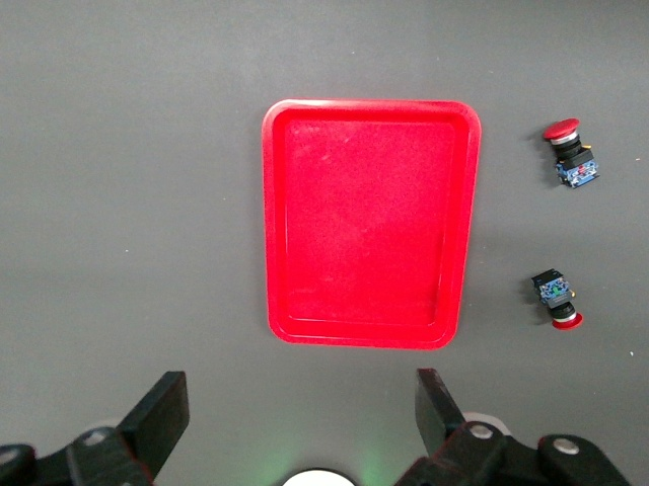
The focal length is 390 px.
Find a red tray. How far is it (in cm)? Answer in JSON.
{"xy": [370, 177], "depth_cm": 51.5}
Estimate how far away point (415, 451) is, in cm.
64.1
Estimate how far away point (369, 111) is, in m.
0.478
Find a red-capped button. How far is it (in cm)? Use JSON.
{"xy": [562, 129], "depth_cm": 46.5}
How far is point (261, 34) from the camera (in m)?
0.472
